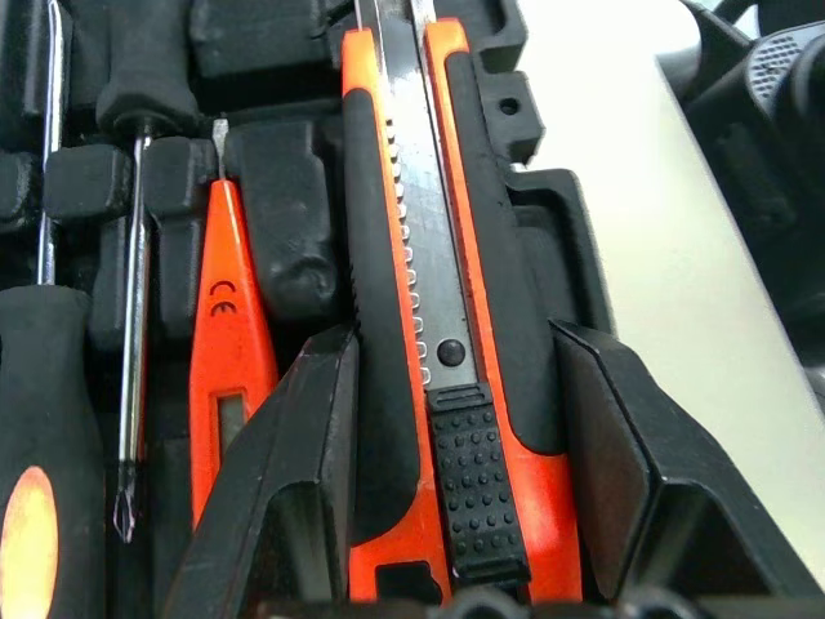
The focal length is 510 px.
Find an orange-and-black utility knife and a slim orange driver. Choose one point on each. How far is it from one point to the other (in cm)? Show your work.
Orange-and-black utility knife: pixel (426, 298), depth ≈ 9.9 cm
Slim orange driver: pixel (230, 347), depth ≈ 9.8 cm
Gap across the image ≈ 3.9 cm
Depth gap = 9.9 - 9.8 = 0.1 cm
Distance = sqrt(gap across the image^2 + depth gap^2) = sqrt(3.9^2 + 0.1^2) = 3.9 cm
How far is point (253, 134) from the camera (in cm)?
11.6
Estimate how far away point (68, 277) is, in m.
0.113
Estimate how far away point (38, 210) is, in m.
0.114
